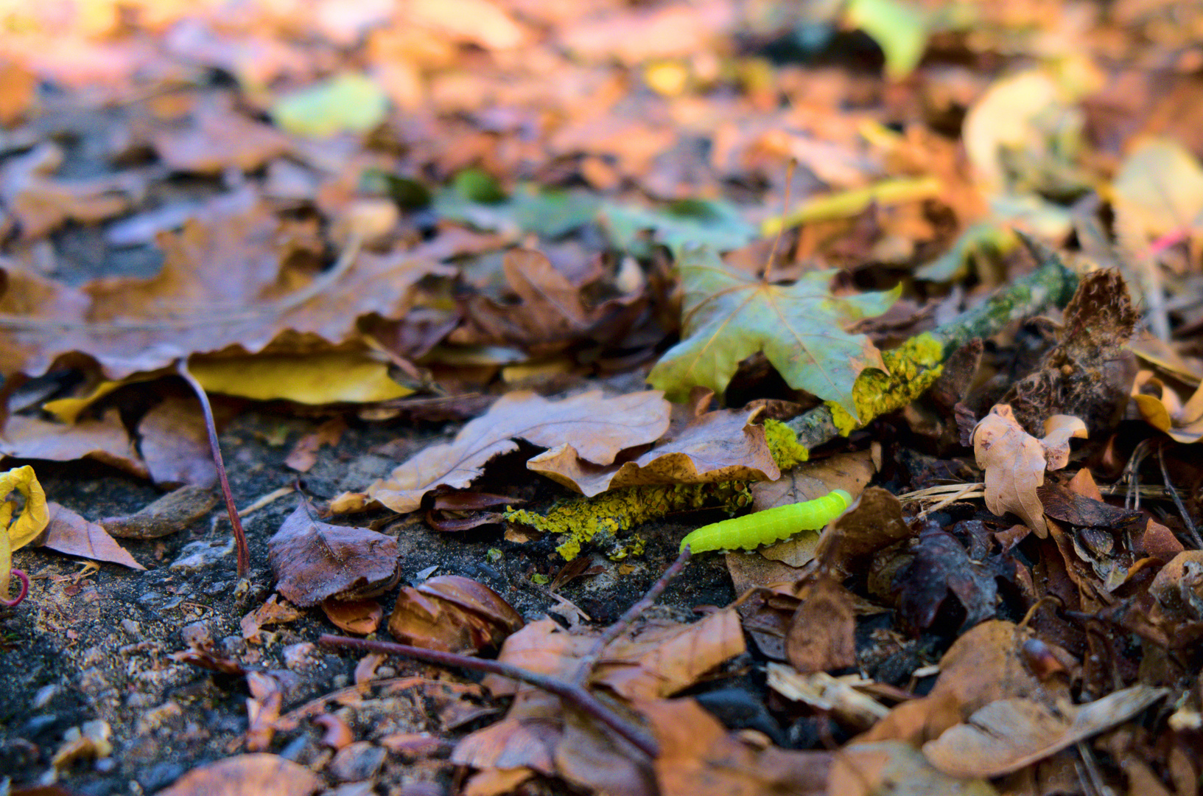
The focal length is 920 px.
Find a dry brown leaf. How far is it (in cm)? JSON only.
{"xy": [532, 427], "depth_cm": 22.2}
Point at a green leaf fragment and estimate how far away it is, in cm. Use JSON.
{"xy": [769, 330], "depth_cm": 22.7}
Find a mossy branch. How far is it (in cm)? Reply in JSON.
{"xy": [822, 417], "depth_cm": 21.7}
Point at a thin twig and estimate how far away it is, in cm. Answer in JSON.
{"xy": [510, 674], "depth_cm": 17.0}
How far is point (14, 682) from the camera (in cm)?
17.2
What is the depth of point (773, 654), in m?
0.182
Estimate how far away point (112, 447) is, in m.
0.233
